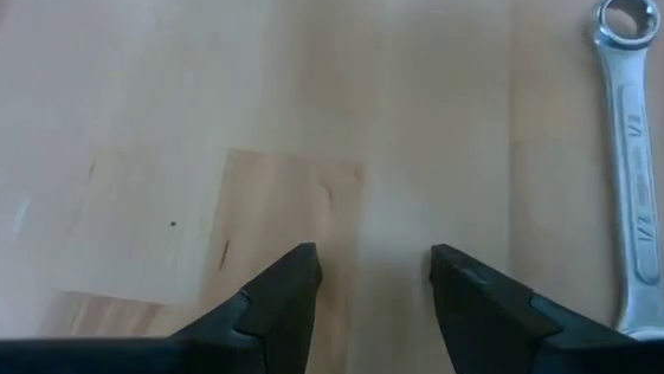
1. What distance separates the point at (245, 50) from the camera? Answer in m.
0.117 m
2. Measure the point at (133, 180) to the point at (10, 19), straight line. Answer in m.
0.070 m
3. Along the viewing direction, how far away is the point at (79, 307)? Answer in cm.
10.0 cm
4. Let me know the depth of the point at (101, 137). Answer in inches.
4.4 in
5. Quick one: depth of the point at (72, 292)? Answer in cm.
10.1 cm
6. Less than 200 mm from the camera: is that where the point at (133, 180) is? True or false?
True
